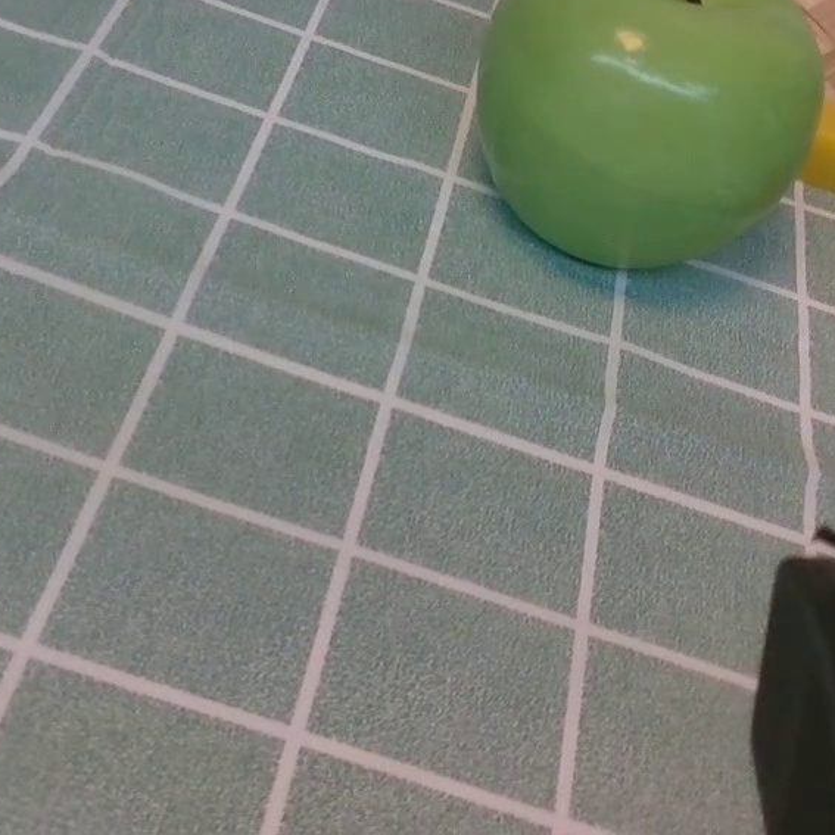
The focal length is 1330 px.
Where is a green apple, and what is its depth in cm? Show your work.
Pixel: (653, 74)
Edges: (480, 62), (816, 130)
Size in the image = sqrt((816 - 480)^2 + (130 - 62)^2) = 343 px
True size: about 7.7 cm
Depth = focal length * true size / size in the image = 1330 * 7.7 / 343 = 29.9 cm
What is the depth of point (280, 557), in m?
0.25
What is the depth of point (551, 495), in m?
0.28
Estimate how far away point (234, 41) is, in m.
0.35
